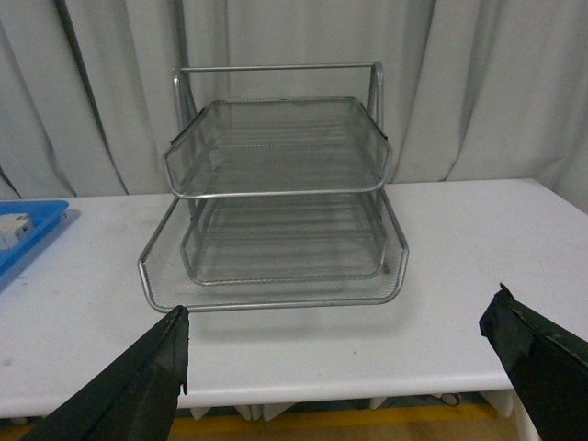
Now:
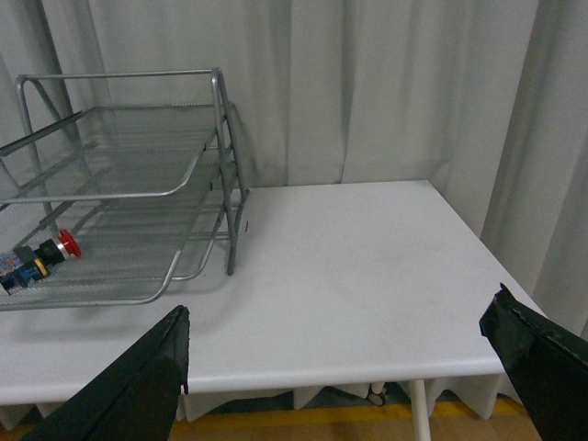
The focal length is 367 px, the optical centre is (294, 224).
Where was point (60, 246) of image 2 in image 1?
moved
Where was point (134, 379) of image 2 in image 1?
on the gripper
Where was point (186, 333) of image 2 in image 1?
on the gripper
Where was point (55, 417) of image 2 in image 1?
on the gripper
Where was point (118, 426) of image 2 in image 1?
on the gripper
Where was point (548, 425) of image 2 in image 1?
on the gripper
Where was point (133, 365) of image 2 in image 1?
on the gripper
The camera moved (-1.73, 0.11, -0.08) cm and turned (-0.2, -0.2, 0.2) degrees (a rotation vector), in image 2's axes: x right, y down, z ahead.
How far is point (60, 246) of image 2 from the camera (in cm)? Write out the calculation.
Match in image 1: it moved, so can't triangulate
Depth by eye: about 41.0 cm
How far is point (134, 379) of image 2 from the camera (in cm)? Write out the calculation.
Match in image 1: it moves with the camera, so can't triangulate
Depth by eye: about 7.2 cm
